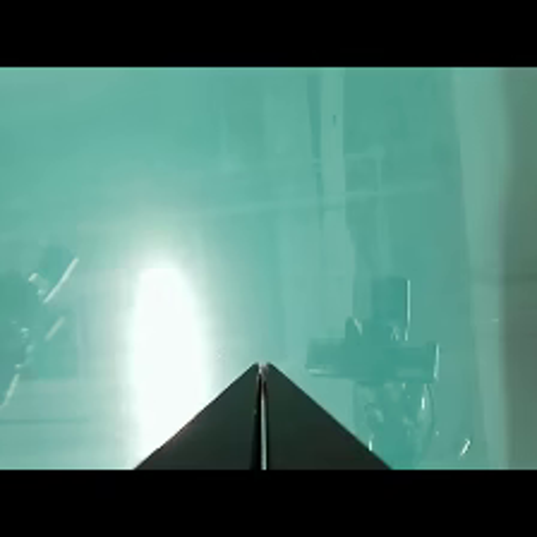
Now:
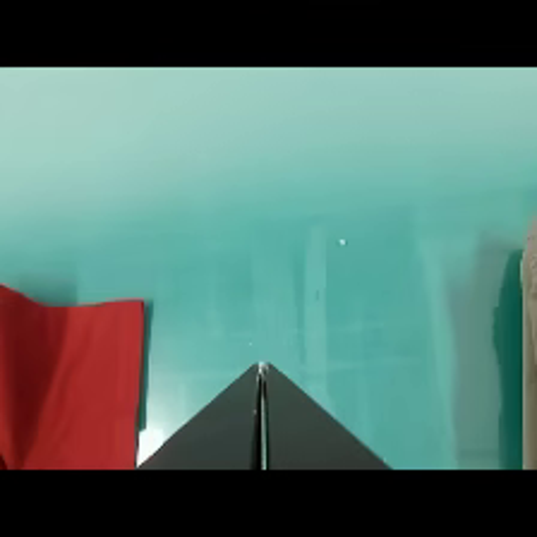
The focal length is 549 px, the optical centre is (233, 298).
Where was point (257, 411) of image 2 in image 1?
on the gripper
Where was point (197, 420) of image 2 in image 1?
on the gripper
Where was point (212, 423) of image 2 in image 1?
on the gripper
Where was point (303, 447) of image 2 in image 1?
on the gripper
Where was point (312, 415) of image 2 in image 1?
on the gripper
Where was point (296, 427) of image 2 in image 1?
on the gripper
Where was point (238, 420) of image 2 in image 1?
on the gripper
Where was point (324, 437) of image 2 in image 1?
on the gripper
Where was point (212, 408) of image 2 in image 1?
on the gripper
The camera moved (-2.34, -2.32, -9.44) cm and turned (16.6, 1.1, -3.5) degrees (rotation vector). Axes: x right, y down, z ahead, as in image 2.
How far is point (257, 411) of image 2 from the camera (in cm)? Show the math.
Same point in image 1: it moves with the camera, so can't triangulate
Depth ≈ 13.8 cm
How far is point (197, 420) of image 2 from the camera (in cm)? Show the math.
Same point in image 1: it moves with the camera, so can't triangulate
Depth ≈ 12.6 cm
